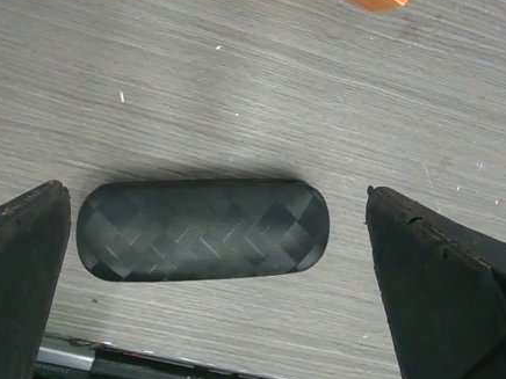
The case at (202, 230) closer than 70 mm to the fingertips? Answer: no
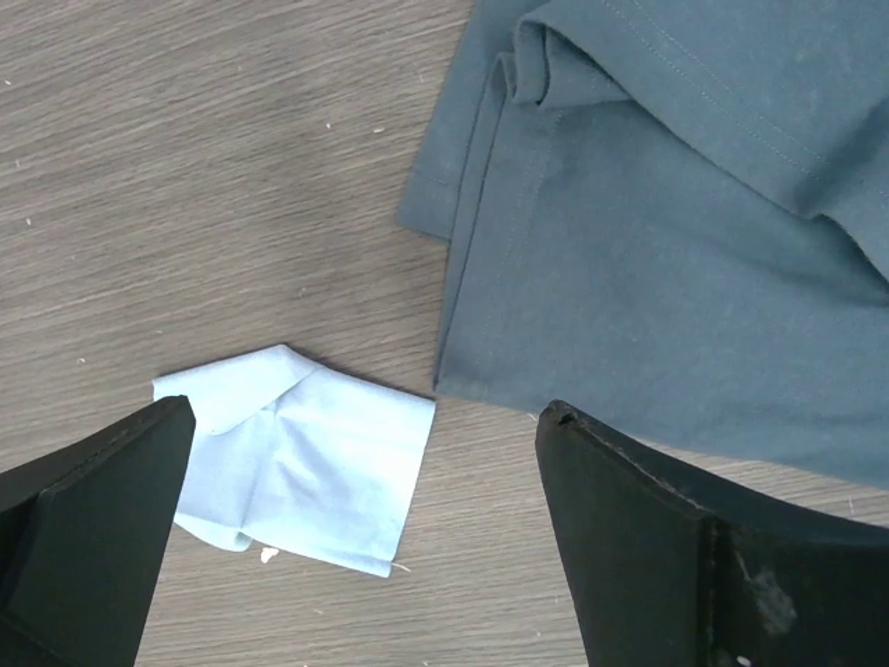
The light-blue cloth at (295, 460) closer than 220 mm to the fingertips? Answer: yes
